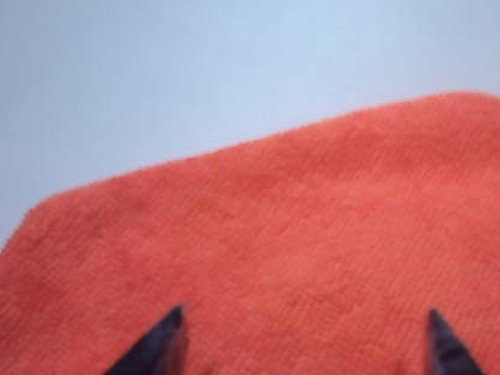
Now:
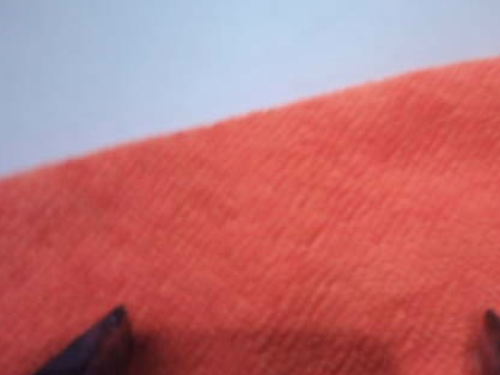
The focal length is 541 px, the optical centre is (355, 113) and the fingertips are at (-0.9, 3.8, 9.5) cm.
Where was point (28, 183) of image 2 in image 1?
[86, 194]
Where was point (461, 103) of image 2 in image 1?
[388, 134]
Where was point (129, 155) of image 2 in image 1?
[156, 175]
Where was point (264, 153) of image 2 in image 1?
[251, 176]
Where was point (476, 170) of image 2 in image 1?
[399, 179]
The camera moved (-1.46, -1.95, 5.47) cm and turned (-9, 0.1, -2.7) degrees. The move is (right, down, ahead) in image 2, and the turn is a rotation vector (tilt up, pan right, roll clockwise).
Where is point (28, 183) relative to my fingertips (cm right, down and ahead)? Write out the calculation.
In image 1: (86, 194)
Lens distortion: small
Without the rotation = (86, 194) rotated by (9, -0.1, 2.7) degrees = (86, 96)
Disparity in y = 96 − 183 = -87 px
Pixels from centre = 96 − 113 = -17 px
Depth = (focal length × move down − pixels from centre × move ahead) / disparity = (541 × (-1.95) − (-17) × 5.47) / (-87) = (-1054.95 − (-92.99)) / (-87) = -961.96 / (-87) = 11.1 cm
Right of the camera = (x − centre x) × depth / focal length = (28 − 355) × 11.1 / 541 = -6.7 cm
Down from the camera = (y − centre y) × depth / focal length = (183 − 113) × 11.1 / 541 = 1.4 cm
Offset = (right, down, depth) − fingertips = (-6.7, 1.4, 11.1) − (-0.9, 3.8, 9.5) = (-5.8, -2.4, 1.6) cm
Is that point where the fingertips would close? no
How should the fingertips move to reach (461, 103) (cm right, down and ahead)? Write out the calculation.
In image 1: (388, 134)
Lens distortion: small
Without the rotation = (388, 134) rotated by (9, -0.1, 2.7) degrees = (388, 50)
Disparity in x = 388 − 461 = -73 px
Pixels from centre = 388 − 355 = 33 px
Depth = (focal length × move right − pixels from centre × move ahead) / disparity = (541 × (-1.46) − 33 × 5.47) / (-73) = (-789.86 − 180.51) / (-73) = -970.37 / (-73) = 13.3 cm
Right of the camera = (x − centre x) × depth / focal length = (461 − 355) × 13.3 / 541 = 2.6 cm
Down from the camera = (y − centre y) × depth / focal length = (103 − 113) × 13.3 / 541 = -0.2 cm
Offset = (right, down, depth) − fingertips = (2.6, -0.2, 13.3) − (-0.9, 3.8, 9.5) = (3.5, -4.0, 3.8) cm
Is that point where the fingertips would close? no
